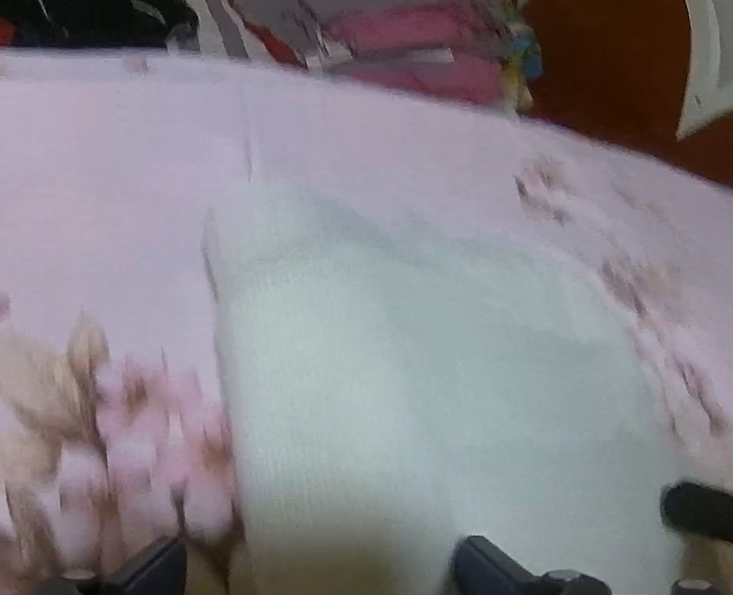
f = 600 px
Question: depth of point column 32, row 391
(Unit: m) Answer in JSON.
Answer: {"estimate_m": 0.174}

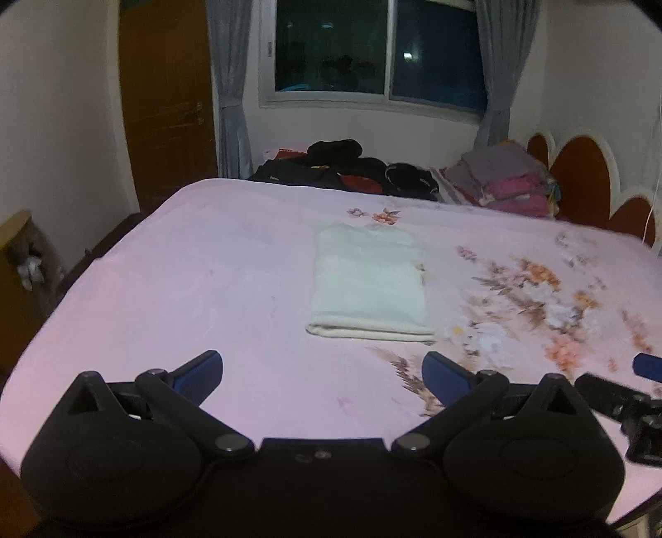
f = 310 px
Question: depth of the wooden door at pixel column 165, row 107
(Unit: m) Answer in JSON.
Answer: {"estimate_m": 1.862}

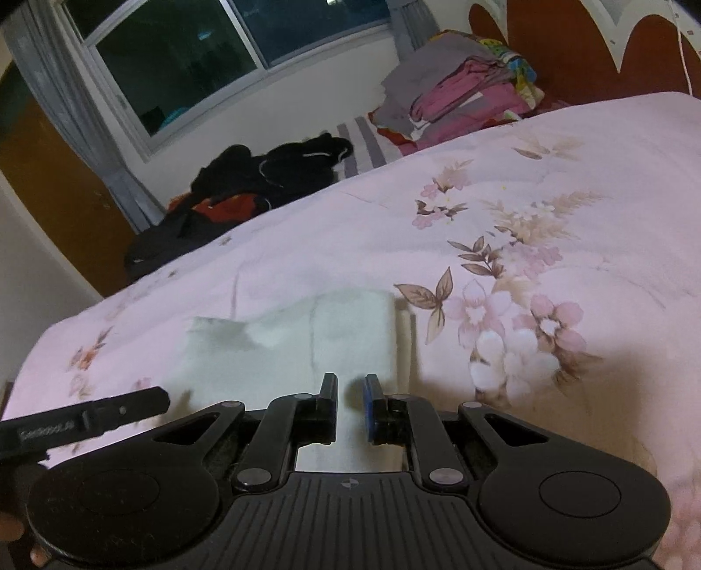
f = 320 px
Question: depth of point column 226, row 209
(Unit: m) Answer in JSON.
Answer: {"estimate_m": 1.098}

